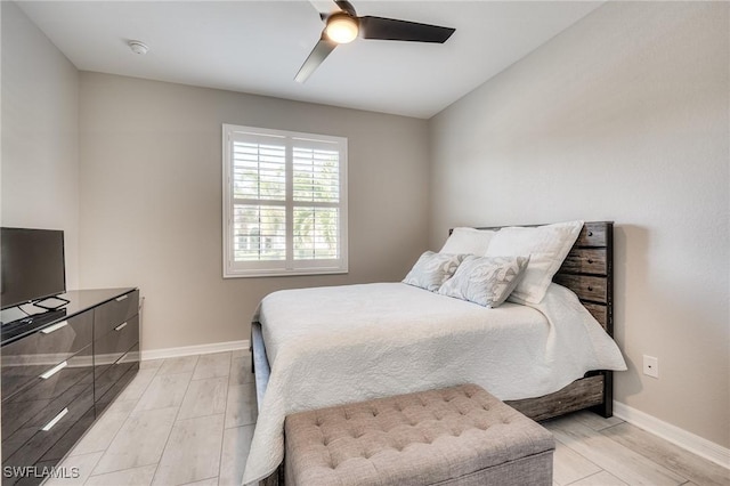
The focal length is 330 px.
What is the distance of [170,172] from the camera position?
3.18 metres

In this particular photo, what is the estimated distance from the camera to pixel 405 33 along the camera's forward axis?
6.37 ft

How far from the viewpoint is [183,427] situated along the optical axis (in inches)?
77.8

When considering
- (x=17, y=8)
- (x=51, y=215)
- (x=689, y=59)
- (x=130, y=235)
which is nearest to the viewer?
(x=689, y=59)

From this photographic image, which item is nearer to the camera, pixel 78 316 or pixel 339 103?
pixel 78 316

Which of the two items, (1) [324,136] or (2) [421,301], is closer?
(2) [421,301]

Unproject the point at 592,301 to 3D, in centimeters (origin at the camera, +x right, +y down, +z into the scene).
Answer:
(148, 38, 215)

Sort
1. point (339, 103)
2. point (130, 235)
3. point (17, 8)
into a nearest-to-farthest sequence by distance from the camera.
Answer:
point (17, 8) < point (130, 235) < point (339, 103)

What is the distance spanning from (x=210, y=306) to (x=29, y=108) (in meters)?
2.02

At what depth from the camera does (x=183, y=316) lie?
3.23 m

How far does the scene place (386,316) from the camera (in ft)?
5.90

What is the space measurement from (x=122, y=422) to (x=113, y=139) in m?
2.40

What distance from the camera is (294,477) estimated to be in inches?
42.8

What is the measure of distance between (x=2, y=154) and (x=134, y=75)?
57.4 inches

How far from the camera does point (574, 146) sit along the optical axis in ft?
7.75

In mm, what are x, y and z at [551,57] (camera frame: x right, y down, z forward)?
(1428, -1419, 2525)

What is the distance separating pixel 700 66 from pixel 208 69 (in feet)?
11.2

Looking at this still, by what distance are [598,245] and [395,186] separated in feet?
7.83

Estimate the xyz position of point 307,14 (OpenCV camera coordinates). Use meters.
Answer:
(-0.39, -1.53, 2.21)

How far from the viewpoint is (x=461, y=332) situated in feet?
5.61

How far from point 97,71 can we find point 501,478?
4107 mm

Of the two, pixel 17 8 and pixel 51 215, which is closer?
pixel 17 8

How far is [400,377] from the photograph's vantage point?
1568 mm
